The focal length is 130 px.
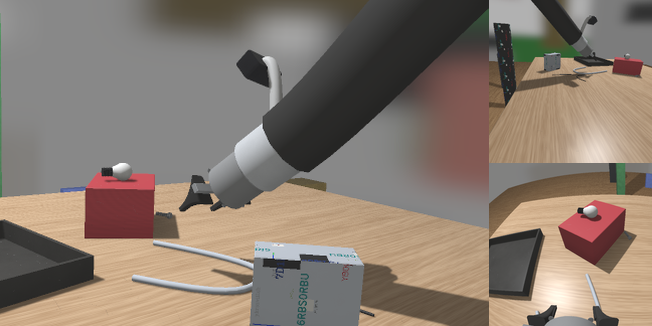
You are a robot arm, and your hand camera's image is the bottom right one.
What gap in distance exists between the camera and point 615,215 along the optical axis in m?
0.254

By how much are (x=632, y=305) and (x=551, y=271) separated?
0.183 metres

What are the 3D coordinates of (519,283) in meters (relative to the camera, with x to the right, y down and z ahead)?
(-0.119, 0.089, 0.266)

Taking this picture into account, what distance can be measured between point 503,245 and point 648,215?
483mm

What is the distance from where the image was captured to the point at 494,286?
27.4cm

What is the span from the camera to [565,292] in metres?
0.234

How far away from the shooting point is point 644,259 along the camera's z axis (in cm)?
24.2

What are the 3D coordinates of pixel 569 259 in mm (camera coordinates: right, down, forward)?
(-2, 34, 290)

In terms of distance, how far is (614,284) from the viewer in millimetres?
223

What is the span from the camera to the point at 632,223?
1.085 feet

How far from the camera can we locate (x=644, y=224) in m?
0.318

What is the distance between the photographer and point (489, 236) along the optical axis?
2.272 m

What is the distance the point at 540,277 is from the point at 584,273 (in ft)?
0.322

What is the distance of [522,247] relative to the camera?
0.354 meters

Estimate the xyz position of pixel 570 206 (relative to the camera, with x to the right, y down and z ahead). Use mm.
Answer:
(-3, -148, 470)
